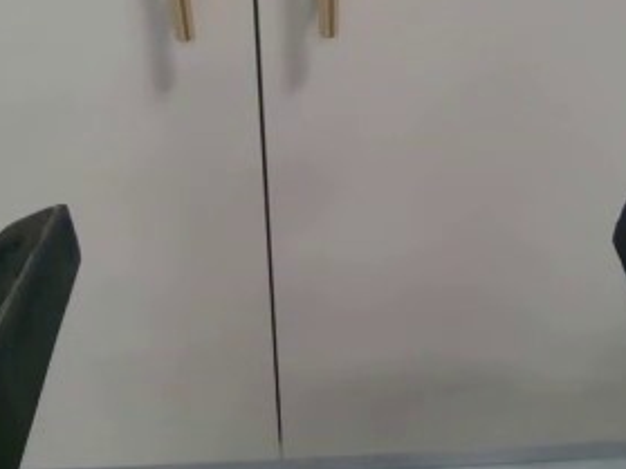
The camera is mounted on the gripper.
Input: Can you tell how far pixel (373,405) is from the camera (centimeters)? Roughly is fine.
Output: About 60 cm from the camera.
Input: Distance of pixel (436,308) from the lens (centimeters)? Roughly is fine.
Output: Close to 53 cm.
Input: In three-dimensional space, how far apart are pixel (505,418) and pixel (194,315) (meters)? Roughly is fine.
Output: About 0.29 m apart.
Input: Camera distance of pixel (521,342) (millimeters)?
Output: It's roughly 565 mm from the lens.
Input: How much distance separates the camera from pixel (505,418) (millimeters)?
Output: 628 mm or so.
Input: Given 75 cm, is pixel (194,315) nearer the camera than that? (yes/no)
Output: Yes.
